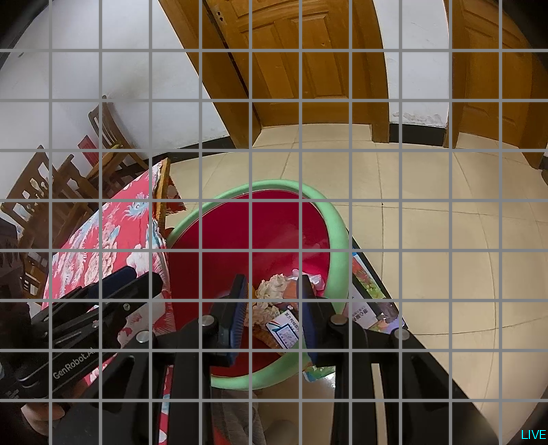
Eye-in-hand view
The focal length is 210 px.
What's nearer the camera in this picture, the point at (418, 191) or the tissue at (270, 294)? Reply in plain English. The closer one is the tissue at (270, 294).
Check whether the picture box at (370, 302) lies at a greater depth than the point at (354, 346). yep
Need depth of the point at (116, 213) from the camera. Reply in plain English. Roughly 33.5cm from the viewpoint.
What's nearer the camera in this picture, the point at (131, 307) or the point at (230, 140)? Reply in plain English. The point at (131, 307) is in front.
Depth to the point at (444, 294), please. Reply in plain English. Estimated at 51.3cm.
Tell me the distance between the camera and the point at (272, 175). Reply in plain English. Its depth is about 111.6cm.
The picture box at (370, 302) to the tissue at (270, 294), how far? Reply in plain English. Roughly 19.4cm.
